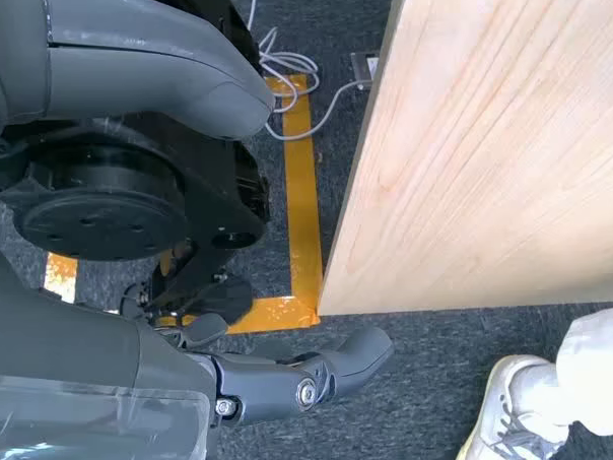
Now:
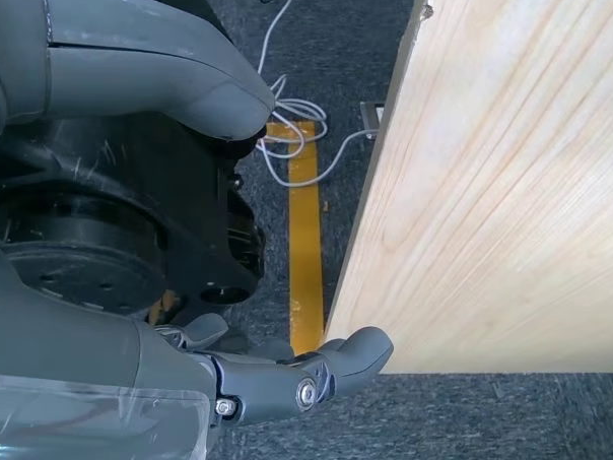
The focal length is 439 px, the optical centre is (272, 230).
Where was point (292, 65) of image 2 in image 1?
[282, 17]
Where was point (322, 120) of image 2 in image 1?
[313, 72]
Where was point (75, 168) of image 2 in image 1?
[105, 121]
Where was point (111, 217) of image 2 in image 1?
[138, 166]
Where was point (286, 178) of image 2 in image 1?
[281, 132]
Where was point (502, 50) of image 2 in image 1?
[481, 1]
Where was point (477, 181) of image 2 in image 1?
[462, 120]
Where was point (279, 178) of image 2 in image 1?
[274, 132]
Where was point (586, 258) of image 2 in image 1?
[561, 190]
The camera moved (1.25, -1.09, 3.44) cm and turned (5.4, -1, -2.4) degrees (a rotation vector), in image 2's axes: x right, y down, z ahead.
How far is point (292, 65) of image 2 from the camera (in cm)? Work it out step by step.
Same point in image 1: (282, 17)
Lens distortion: small
Corrected for the turn = (282, 17) rotated by (-5.4, 1, 2.4) degrees = (297, 67)
Disparity in x = 297 - 292 = 5 px, too small to triangulate
Estimated depth ≈ 102.0 cm
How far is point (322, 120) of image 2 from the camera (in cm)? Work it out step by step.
Same point in image 1: (313, 72)
Lens distortion: small
Corrected for the turn = (313, 72) rotated by (-5.4, 1, 2.4) degrees = (325, 119)
Disparity in x = 325 - 322 = 3 px, too small to triangulate
Estimated depth ≈ 94.7 cm
